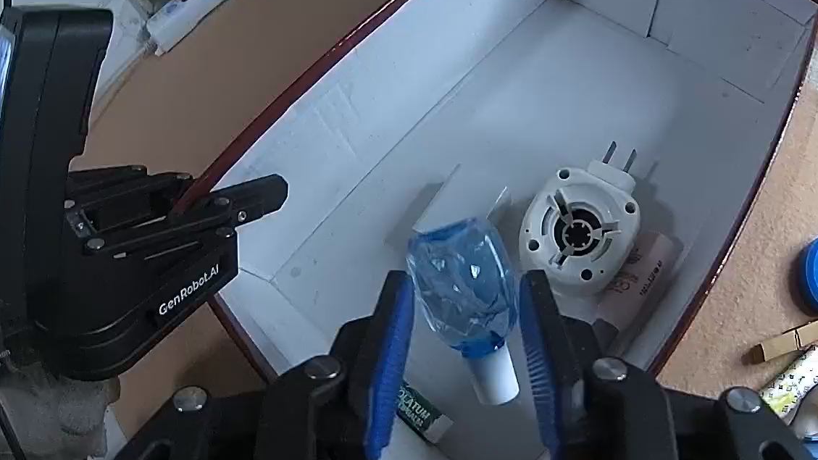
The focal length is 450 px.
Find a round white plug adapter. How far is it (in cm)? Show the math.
Location: (579, 239)
Edges: (544, 185), (631, 248)
Size in pixels = √((631 − 544)² + (248 − 185)²) = 107 px
True size ≈ 5.0 cm
Depth = focal length × true size / size in pixels = 450 × 5.0 / 107 = 21.0 cm
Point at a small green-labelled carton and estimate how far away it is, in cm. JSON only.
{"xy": [420, 416], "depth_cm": 19.7}
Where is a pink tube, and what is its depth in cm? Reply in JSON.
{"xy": [641, 272], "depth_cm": 21.1}
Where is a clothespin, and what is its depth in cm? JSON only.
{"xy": [797, 340], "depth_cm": 18.5}
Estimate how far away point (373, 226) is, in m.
0.27
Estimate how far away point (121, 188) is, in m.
0.16
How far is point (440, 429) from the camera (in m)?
0.20
